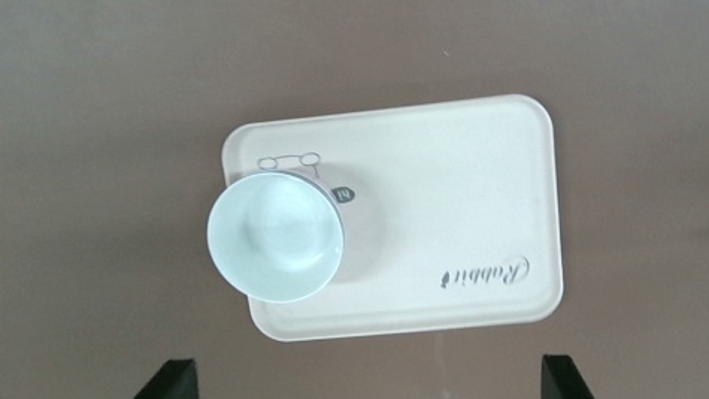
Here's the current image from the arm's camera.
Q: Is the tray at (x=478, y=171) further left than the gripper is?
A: nope
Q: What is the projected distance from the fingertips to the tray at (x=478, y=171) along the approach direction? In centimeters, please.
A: about 37.8 centimeters
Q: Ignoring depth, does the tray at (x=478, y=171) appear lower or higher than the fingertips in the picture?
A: higher
